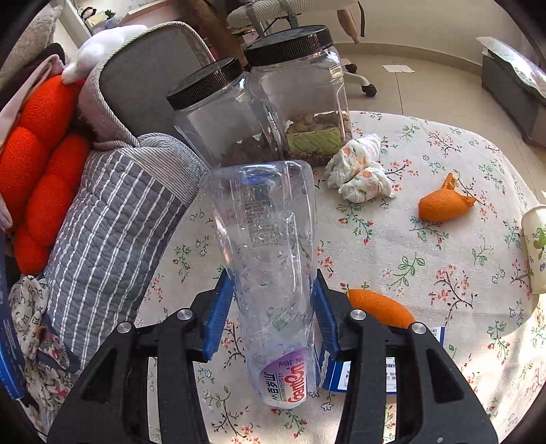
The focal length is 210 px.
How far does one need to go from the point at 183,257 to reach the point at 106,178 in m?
0.16

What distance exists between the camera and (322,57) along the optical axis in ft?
0.48

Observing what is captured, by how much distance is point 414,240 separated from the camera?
168 mm

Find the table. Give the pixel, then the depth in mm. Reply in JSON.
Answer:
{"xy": [444, 245], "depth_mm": 152}

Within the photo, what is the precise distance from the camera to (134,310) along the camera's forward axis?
0.25m

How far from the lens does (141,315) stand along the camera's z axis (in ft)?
0.74

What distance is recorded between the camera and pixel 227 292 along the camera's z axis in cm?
9.9

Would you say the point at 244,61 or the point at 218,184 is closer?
the point at 218,184

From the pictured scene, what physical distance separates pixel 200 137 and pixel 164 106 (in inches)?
4.66

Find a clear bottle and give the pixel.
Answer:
[269,260]

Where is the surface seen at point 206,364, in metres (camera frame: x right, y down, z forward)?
(-0.069, 0.146, 0.174)

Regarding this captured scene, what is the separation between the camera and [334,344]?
2.56 inches

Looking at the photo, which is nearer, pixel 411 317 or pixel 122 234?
pixel 411 317

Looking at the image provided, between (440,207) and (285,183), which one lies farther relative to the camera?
(440,207)

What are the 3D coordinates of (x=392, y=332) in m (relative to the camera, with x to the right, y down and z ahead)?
(0.049, 0.044, 0.067)

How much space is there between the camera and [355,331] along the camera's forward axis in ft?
0.23

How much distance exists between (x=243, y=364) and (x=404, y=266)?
0.17 metres

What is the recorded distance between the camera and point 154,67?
0.692ft

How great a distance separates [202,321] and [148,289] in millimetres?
222
